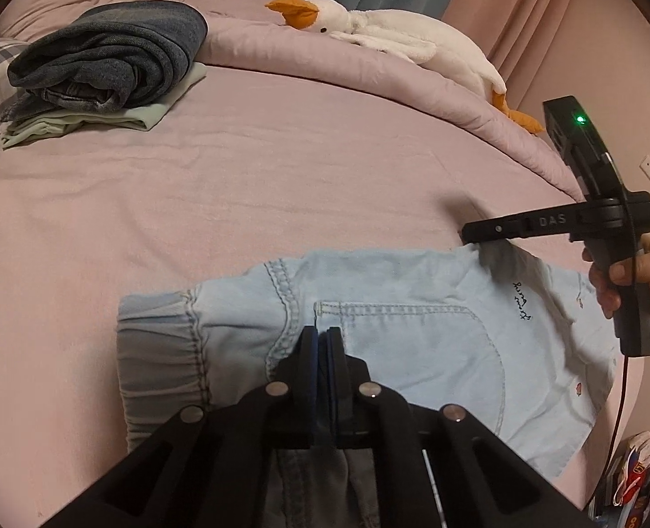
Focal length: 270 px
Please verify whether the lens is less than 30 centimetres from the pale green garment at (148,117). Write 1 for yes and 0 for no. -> 1
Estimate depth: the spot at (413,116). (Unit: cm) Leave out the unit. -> 41
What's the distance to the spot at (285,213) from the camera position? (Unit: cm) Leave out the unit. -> 17
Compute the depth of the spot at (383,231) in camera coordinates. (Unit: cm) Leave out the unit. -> 19
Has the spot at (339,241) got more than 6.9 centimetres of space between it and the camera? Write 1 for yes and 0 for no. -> 1
